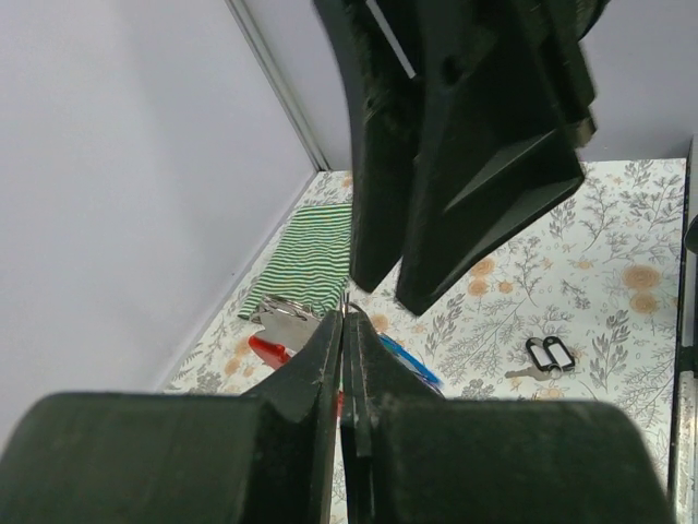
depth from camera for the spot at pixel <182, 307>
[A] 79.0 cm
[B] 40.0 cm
A
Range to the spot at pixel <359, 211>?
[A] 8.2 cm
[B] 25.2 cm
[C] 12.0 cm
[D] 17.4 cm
D
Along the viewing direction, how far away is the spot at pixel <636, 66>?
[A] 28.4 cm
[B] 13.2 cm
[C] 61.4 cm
C
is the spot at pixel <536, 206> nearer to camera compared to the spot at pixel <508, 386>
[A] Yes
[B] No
A
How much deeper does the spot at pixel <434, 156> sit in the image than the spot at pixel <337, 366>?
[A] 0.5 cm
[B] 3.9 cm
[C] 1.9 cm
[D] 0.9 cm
B
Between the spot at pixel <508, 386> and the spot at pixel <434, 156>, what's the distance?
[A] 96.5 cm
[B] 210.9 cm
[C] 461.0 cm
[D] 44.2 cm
D
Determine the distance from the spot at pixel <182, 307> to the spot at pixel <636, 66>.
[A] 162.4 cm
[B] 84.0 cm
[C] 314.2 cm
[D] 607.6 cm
B
